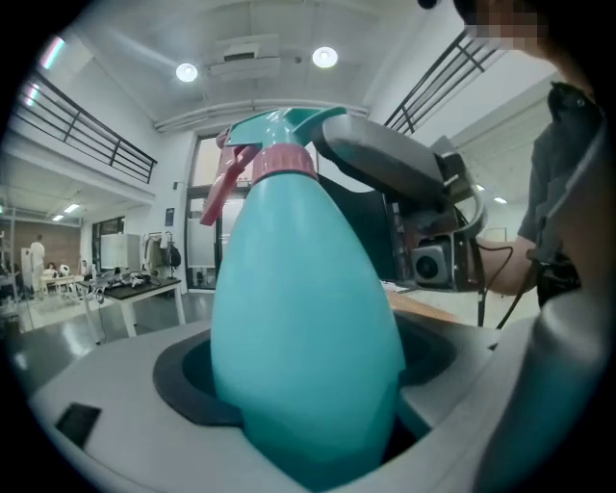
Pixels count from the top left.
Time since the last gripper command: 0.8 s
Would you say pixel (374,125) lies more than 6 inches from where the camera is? no
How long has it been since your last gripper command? 0.8 seconds
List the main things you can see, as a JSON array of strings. ["spray bottle", "gripper", "camera module", "person", "table", "railings", "ceiling lights"]
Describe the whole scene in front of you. A teal spray bottle with a pink trigger stands upright close to the camera, set among grey and black equipment. A person in dark clothing is on the right beside a device with a small camera. Behind them is a bright, white-walled indoor space with upper-level railings, ceiling lights, and tables and people in the distance on the left.
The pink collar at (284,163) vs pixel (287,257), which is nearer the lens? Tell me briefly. Closer: pixel (287,257)
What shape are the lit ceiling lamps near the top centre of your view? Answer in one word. Round
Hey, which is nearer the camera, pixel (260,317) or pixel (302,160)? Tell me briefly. Should be pixel (260,317).
